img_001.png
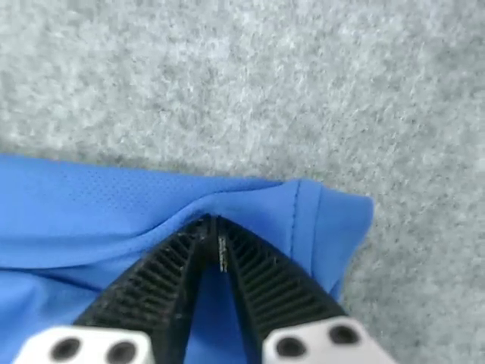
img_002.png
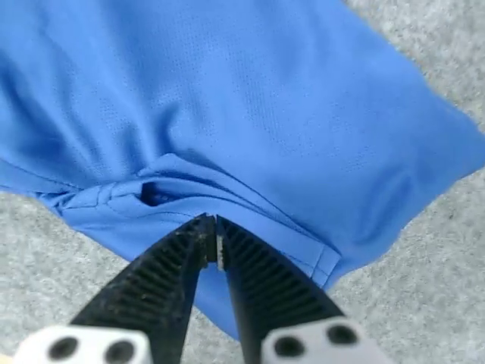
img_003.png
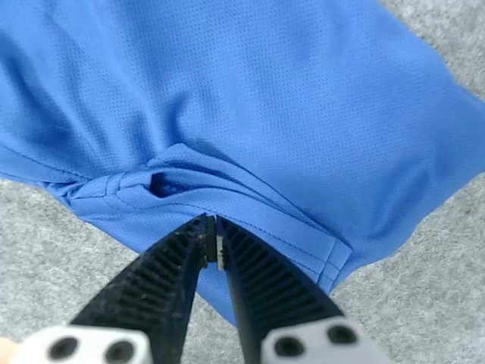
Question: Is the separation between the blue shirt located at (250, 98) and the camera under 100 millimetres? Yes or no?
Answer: No.

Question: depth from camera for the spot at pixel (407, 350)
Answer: ~215 millimetres.

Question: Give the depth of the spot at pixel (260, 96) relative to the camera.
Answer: ~157 millimetres.

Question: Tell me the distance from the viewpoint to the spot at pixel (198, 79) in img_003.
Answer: ~155 millimetres.

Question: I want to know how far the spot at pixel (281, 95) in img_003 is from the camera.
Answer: ~157 millimetres.

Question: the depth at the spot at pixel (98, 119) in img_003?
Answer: ~161 millimetres.

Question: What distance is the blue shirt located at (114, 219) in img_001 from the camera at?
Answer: ~132 millimetres.

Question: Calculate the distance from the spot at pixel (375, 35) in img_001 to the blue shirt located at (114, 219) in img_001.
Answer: ~121 millimetres.

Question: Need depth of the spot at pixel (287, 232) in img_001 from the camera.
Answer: ~131 millimetres.

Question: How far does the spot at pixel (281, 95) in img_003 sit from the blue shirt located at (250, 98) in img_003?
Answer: ~14 millimetres.

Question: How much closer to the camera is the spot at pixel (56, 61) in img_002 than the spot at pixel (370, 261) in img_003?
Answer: 37 millimetres.

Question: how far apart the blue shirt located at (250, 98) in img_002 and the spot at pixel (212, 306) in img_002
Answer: ~109 millimetres.

